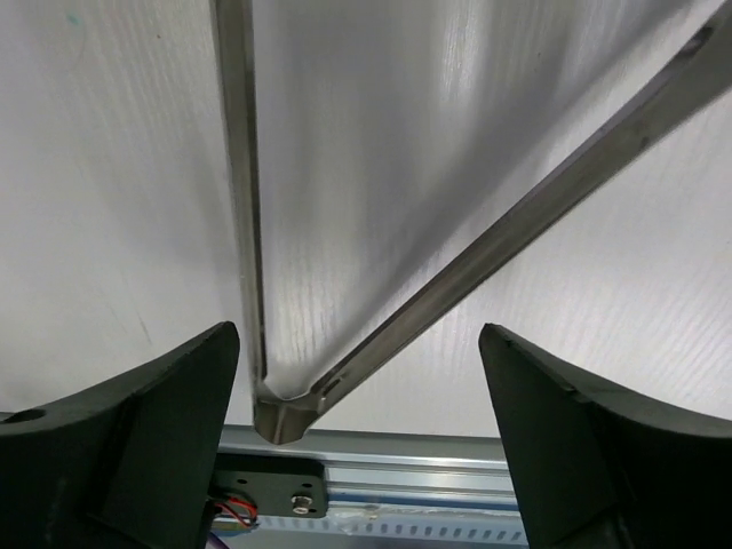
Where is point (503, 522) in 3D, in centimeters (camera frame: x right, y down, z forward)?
(9.4, 16.7, 30.4)

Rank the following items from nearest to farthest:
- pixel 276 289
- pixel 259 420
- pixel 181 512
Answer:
1. pixel 181 512
2. pixel 276 289
3. pixel 259 420

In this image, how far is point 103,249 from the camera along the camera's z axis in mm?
162

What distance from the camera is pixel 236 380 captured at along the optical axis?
0.212m

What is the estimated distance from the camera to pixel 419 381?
204 millimetres

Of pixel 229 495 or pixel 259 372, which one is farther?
pixel 229 495

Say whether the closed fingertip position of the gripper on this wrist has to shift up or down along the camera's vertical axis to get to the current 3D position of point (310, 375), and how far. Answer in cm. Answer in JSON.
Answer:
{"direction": "down", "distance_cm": 2.5}

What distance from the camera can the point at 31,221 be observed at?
15.6cm

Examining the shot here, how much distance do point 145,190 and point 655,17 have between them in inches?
5.90

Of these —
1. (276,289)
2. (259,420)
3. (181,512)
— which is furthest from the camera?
(259,420)

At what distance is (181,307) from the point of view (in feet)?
0.591

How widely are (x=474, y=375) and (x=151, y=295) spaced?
14.0 centimetres

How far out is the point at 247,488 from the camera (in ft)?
0.935

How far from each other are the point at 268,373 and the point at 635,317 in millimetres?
156

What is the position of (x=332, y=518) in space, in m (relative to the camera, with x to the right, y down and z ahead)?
(-0.025, 0.172, 0.317)

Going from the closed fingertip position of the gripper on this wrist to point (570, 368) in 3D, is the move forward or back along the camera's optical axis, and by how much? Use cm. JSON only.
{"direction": "back", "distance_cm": 4.6}

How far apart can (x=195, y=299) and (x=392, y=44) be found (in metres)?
0.120

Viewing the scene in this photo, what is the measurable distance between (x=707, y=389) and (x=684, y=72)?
0.153 meters

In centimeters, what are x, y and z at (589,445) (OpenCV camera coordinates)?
(4.0, 3.0, 8.0)

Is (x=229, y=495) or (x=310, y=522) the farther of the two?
(x=310, y=522)

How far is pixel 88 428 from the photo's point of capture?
6.9cm

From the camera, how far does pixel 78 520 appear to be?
0.222 feet

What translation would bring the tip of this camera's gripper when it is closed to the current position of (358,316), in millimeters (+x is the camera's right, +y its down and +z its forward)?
(-2, -4, 29)

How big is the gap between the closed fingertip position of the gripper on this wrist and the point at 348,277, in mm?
25

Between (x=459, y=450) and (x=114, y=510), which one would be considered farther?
(x=459, y=450)

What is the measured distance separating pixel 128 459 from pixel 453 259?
113 millimetres

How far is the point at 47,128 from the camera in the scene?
0.132 metres
